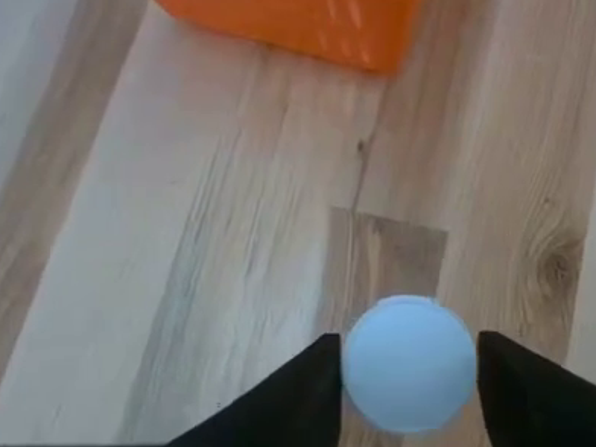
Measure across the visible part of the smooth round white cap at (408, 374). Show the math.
True size ≈ 2.6 cm
Edges: (408, 295), (408, 434)
Size in the image = 434 − 295 = 139 px
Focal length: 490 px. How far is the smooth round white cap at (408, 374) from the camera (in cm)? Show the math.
Distance from the camera = focal length × true size / size in the image = 490 × 2.6 / 139 = 9.2 cm
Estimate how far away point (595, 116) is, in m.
0.169
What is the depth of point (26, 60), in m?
0.186
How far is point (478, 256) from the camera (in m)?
0.160
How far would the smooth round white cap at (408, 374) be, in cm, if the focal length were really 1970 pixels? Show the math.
Distance from the camera = focal length × true size / size in the image = 1970 × 2.6 / 139 = 36.8 cm
